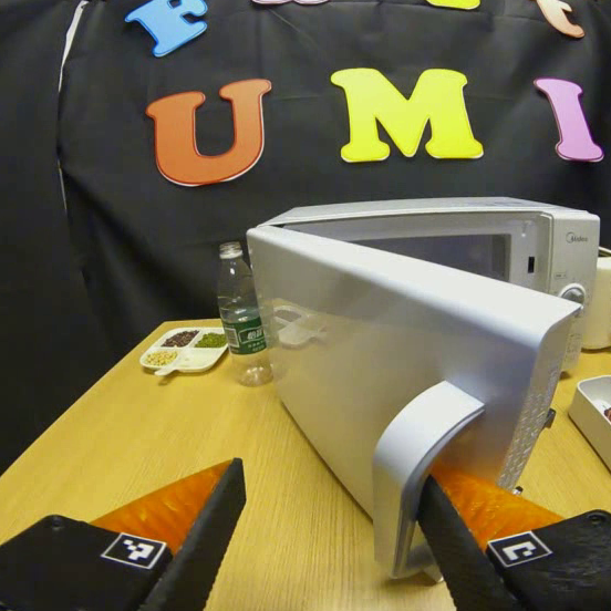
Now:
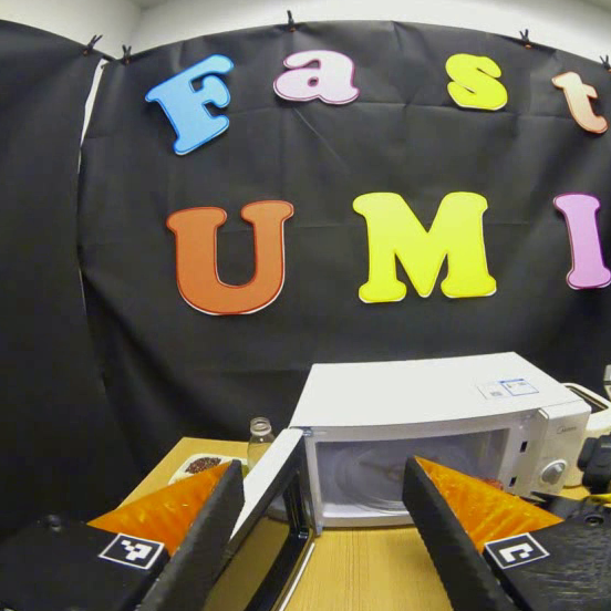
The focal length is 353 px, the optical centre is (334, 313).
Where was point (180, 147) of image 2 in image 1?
[159, 50]
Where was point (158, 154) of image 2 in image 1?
[138, 60]
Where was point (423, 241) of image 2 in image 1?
[403, 108]
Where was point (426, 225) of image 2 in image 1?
[406, 94]
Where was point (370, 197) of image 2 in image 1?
[348, 72]
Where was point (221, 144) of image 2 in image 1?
[199, 43]
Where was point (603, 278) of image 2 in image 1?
[595, 153]
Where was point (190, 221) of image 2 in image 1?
[169, 106]
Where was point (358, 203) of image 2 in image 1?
[335, 77]
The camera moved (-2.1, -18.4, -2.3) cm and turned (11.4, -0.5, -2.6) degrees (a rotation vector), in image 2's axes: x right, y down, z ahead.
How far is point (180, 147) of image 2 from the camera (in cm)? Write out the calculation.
Match in image 1: (159, 50)
Lens distortion: too large to triangulate
Depth by eye ≈ 73.2 cm
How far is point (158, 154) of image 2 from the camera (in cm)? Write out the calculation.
Match in image 1: (138, 60)
Lens distortion: too large to triangulate
Depth by eye ≈ 73.3 cm
